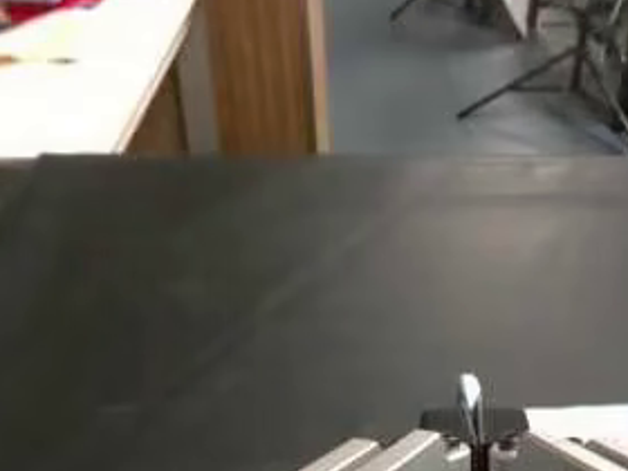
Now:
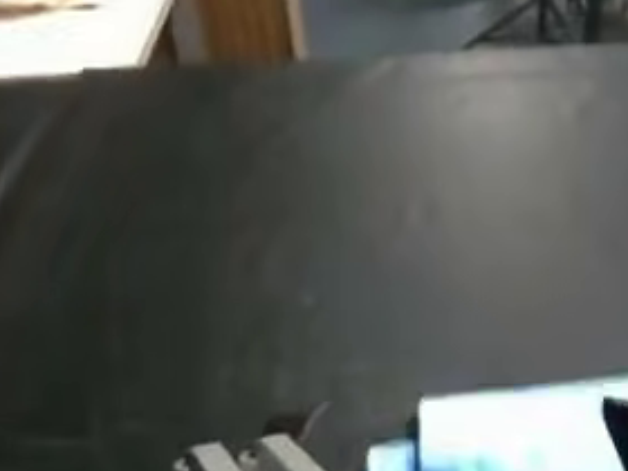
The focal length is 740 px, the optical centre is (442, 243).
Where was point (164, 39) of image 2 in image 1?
[165, 89]
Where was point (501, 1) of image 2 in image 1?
[533, 48]
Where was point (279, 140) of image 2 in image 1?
[288, 287]
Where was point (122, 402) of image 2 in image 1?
out of view
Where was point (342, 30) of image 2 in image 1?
[365, 68]
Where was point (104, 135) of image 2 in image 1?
[47, 263]
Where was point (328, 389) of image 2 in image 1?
out of view
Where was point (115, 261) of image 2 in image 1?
out of view
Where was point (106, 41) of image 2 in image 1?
[86, 106]
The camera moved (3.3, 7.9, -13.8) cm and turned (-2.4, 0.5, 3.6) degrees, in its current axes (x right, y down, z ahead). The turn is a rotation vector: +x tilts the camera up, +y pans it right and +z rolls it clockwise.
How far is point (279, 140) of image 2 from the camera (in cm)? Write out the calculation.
Same point in image 1: (288, 287)
Lens distortion: small
Without the rotation = (288, 287) rotated by (2.4, -0.5, -3.6) degrees = (284, 266)
Parallax in y = 266 - 140 = 126 px
Pixels from centre = 266 - 243 = 23 px
Depth = (focal length · move down - pixels from centre · move ahead) / parallax = (740 · 7.9 - 23 · (-13.8)) / 126 = (5846 - (-317.4)) / 126 = 6163.4 / 126 = 48.9 cm
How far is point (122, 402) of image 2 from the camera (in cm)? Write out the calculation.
Same point in image 1: out of view, so can't triangulate
Depth ≈ 30.7 cm
